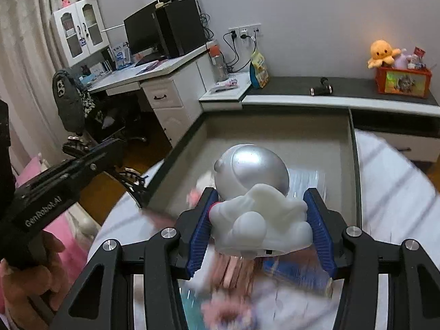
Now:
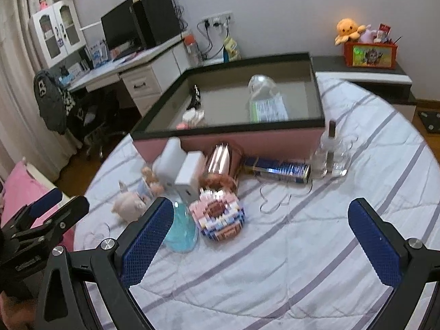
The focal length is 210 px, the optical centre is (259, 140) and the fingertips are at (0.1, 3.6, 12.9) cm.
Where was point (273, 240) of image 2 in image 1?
out of view
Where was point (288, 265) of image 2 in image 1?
out of view
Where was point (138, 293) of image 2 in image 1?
out of view
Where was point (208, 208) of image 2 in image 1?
[220, 316]
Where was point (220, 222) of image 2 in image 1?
out of view
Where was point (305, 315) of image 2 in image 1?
out of view
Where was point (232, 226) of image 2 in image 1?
out of view
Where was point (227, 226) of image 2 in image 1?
out of view
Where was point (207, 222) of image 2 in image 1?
out of view
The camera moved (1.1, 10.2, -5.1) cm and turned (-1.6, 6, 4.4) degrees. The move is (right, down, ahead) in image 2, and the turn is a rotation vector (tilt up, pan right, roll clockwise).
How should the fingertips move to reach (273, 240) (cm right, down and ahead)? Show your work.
Same point in image 1: out of view, so can't triangulate
Depth by eye: about 18.5 cm
Right of the camera: about 1.3 cm
Down from the camera: about 9.6 cm
Offset = (right, down, depth) - fingertips = (1.3, 9.6, 18.5) - (0.1, 3.6, 12.9) = (1.2, 6.0, 5.6) cm
Between the fingers? no
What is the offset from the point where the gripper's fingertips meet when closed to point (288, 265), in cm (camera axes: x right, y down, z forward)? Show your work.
Same point in image 1: out of view, so can't triangulate
Depth by eye: about 16.2 cm
Right of the camera: about 2.6 cm
Down from the camera: about 11.1 cm
Offset = (right, down, depth) - fingertips = (2.6, 11.1, 16.2) - (0.1, 3.6, 12.9) = (2.5, 7.5, 3.3) cm
Between the fingers? no
